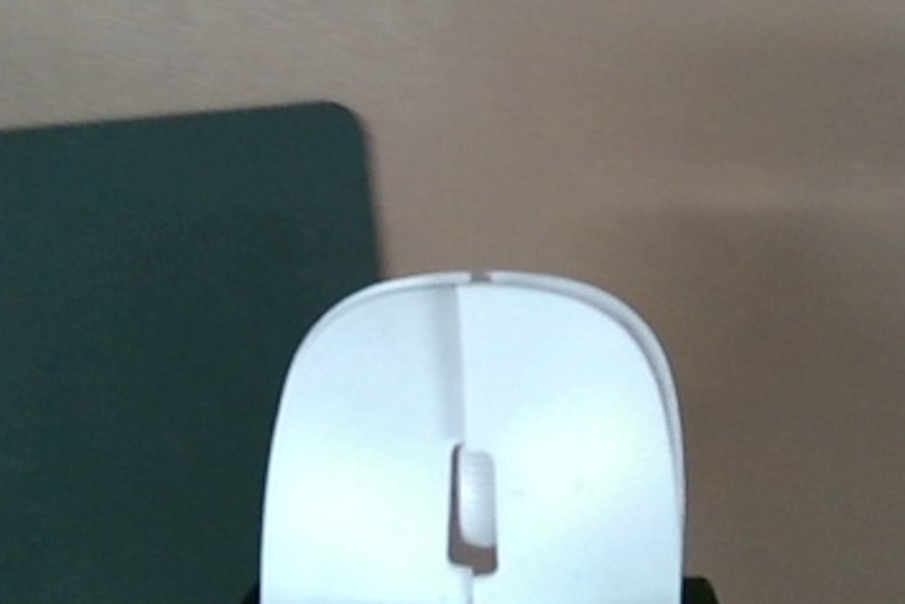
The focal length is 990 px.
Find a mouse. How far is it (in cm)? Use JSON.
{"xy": [470, 564], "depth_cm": 12.7}
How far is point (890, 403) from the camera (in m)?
0.252
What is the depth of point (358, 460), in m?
0.128
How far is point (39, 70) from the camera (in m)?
0.247
